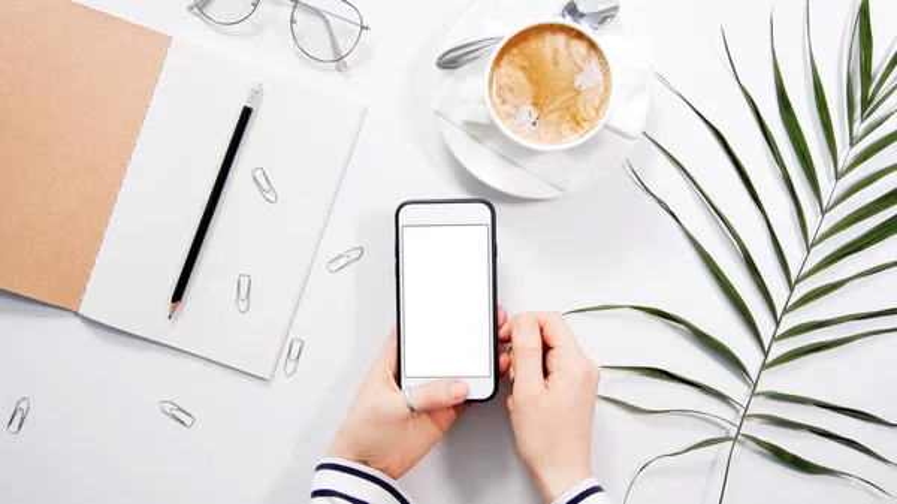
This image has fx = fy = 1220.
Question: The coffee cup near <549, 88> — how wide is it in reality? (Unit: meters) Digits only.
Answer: 0.088

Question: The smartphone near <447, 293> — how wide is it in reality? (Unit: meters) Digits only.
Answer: 0.068

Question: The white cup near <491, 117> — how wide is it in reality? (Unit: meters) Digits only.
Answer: 0.090

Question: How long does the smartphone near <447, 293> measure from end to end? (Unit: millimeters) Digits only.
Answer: 140

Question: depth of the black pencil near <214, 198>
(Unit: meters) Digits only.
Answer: 0.883

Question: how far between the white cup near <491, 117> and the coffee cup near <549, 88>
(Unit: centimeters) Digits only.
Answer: 4.5

